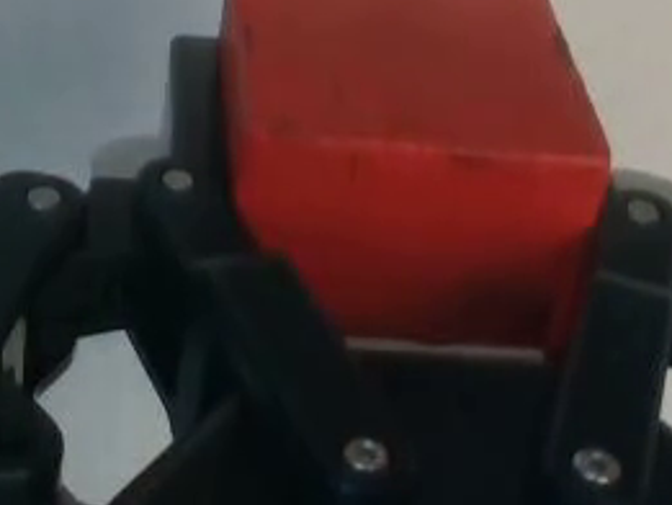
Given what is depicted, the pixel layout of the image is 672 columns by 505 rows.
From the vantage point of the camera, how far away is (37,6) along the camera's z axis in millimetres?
357

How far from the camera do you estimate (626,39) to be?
37.4cm

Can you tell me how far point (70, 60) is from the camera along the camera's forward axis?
36.6 centimetres

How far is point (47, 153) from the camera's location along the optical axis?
38.1 centimetres

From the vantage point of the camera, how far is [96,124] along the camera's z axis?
37.7 centimetres
